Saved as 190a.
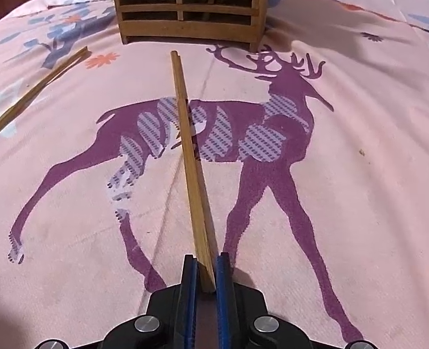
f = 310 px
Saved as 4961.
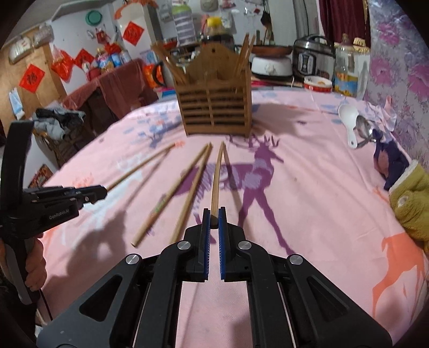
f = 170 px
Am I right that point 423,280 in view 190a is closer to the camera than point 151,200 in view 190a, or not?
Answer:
Yes
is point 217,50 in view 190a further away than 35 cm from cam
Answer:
No
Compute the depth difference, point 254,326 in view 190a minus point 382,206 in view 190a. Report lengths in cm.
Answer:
About -6.3 cm
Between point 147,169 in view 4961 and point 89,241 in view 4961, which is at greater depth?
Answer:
Point 147,169 in view 4961
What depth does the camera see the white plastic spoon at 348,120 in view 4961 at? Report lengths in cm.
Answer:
About 30.6 cm
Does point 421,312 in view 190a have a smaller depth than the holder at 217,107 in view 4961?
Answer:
Yes
